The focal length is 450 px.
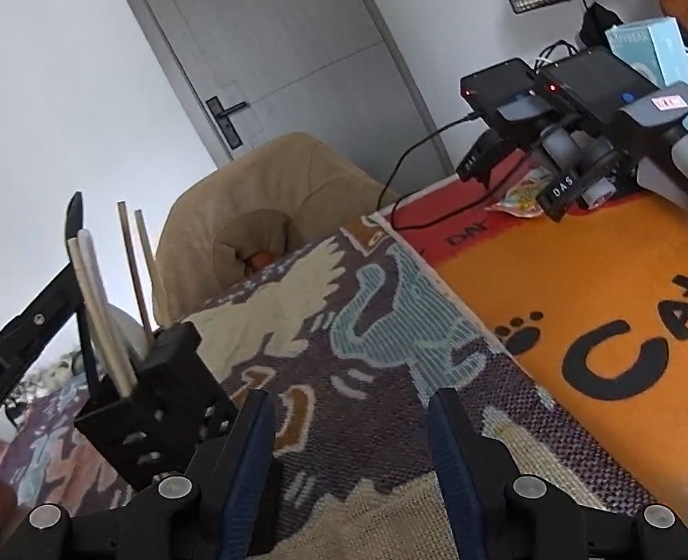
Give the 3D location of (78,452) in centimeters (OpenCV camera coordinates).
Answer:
(-30.6, 19.7, 42.6)

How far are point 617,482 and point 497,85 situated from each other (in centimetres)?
41.7

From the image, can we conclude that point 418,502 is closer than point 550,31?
Yes

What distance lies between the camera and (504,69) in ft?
1.464

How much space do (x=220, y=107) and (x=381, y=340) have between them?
5.164ft

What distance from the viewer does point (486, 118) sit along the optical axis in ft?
1.432

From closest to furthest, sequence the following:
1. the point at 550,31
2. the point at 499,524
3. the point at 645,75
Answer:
the point at 499,524, the point at 645,75, the point at 550,31

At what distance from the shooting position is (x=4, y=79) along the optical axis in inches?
55.39

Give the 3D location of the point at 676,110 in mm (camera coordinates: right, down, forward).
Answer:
(230, -119, 234)

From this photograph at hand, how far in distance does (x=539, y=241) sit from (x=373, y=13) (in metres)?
1.592

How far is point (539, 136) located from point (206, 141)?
1.546m

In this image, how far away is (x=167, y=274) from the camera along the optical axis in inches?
34.24

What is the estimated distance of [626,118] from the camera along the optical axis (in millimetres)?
246

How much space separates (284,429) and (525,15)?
2.915 ft

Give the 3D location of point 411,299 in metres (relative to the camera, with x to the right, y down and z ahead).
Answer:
(0.057, 0.017, 0.377)

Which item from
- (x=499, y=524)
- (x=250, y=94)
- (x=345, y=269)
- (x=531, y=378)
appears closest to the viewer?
(x=499, y=524)

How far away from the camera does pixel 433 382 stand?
11.00 inches

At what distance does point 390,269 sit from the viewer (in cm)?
44.8

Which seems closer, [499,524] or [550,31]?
[499,524]

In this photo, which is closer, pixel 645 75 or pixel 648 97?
pixel 648 97

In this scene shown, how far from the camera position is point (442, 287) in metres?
0.380

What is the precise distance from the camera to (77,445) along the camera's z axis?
444 mm

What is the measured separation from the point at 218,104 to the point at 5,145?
1012 mm
